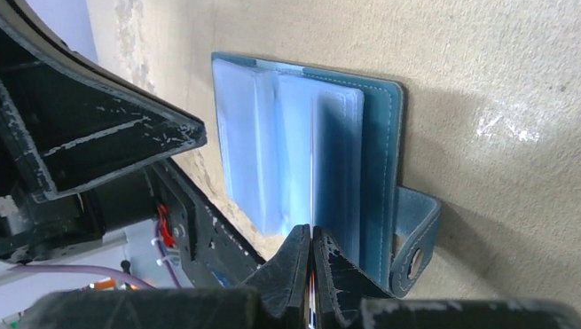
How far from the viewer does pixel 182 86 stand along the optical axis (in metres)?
0.32

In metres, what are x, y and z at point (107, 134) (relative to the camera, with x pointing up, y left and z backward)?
(0.015, 0.092, -0.201)

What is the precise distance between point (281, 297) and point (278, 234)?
15.2 cm

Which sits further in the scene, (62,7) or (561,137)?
(62,7)

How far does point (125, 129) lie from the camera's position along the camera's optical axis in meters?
0.21

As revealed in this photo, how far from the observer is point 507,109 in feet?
0.35

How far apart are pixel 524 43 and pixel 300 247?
84 millimetres

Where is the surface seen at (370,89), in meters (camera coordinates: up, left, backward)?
(0.028, -0.030, -0.142)

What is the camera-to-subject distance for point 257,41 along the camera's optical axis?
0.21 metres

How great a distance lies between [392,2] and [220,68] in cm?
12.9

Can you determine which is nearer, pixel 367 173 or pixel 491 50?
pixel 491 50

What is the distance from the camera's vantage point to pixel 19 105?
0.17 metres

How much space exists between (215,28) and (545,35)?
19.5 cm

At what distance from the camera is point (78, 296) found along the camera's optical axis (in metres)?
0.03

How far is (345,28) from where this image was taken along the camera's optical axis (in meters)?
0.15

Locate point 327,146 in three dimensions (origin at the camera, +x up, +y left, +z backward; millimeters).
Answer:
(7, -16, -162)

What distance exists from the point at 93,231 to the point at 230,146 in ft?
0.69

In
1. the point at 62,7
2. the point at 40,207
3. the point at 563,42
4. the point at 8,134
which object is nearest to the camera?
the point at 563,42

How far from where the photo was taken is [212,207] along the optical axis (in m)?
0.34

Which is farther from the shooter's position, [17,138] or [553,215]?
[17,138]

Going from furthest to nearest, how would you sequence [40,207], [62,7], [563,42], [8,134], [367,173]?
[62,7] > [40,207] > [8,134] > [367,173] > [563,42]

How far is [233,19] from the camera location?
0.22 meters
